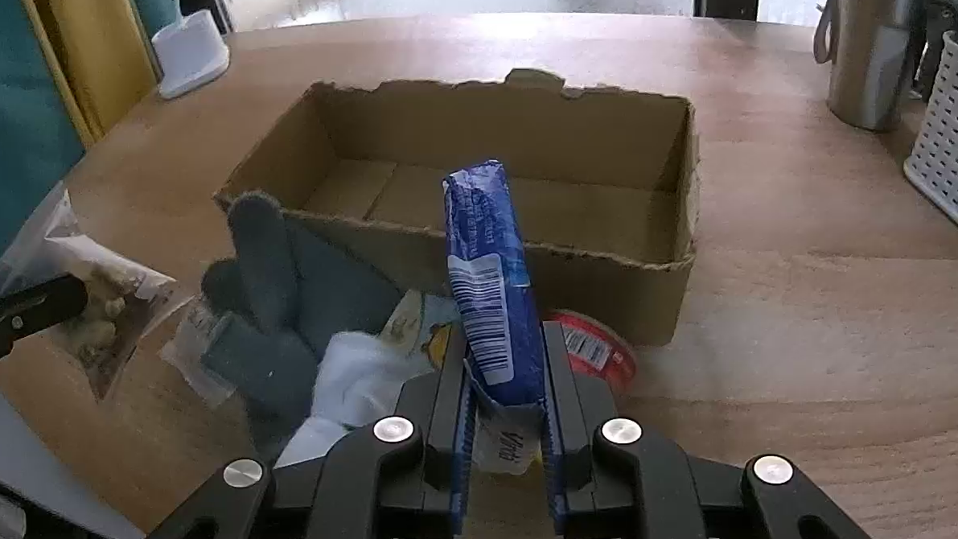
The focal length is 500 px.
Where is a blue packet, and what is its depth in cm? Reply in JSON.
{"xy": [491, 274], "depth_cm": 11.2}
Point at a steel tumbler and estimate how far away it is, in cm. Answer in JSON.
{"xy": [879, 23], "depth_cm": 27.0}
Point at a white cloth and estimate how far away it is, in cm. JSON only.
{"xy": [365, 377], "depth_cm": 19.0}
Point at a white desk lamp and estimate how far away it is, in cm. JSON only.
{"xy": [187, 51], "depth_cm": 53.7}
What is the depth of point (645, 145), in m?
0.288
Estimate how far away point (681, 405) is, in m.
0.208
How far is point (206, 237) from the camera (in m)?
0.334
